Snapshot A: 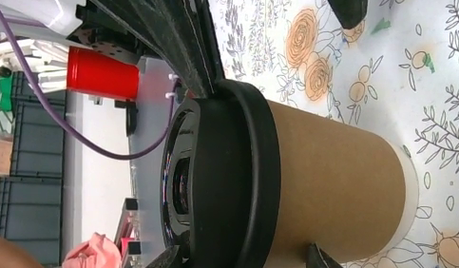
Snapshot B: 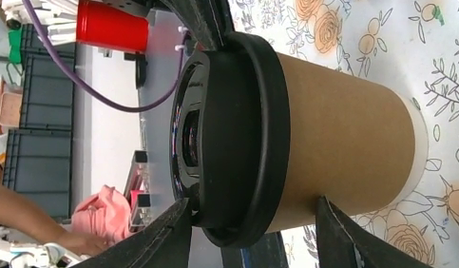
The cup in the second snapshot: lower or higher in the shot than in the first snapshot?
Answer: Higher
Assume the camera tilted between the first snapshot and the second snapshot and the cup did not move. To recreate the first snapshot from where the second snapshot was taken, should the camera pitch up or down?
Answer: Up
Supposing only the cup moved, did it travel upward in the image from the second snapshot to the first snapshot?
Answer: No
